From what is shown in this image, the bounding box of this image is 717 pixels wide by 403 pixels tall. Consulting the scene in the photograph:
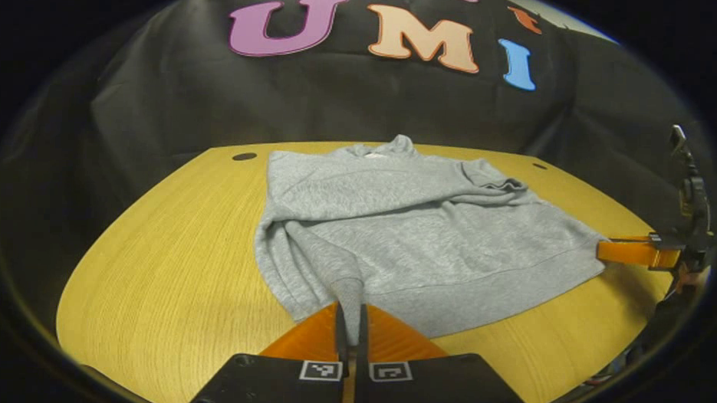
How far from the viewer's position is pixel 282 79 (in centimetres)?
50.3

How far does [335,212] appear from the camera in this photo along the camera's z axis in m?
0.25

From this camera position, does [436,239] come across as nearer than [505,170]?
Yes

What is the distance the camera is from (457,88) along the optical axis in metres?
0.61

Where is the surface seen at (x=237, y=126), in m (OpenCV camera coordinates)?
(-0.305, -0.221, 0.543)

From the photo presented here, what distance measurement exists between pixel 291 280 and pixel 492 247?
0.19 metres

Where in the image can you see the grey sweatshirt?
[418,237]

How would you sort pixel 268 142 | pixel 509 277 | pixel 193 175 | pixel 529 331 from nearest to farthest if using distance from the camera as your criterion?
pixel 529 331 → pixel 509 277 → pixel 193 175 → pixel 268 142

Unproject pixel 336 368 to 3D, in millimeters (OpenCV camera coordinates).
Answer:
(-7, 63, 64)

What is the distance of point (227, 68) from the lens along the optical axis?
44.3 cm

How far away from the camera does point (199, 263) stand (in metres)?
0.18

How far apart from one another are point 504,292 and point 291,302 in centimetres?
16.2

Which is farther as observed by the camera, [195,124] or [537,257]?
[195,124]

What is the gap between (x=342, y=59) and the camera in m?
0.50

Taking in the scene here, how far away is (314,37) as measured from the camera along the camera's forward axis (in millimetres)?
450

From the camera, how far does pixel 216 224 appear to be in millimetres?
242

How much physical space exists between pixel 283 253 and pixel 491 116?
773 mm

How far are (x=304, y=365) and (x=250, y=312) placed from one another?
0.10 metres

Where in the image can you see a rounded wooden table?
[173,275]
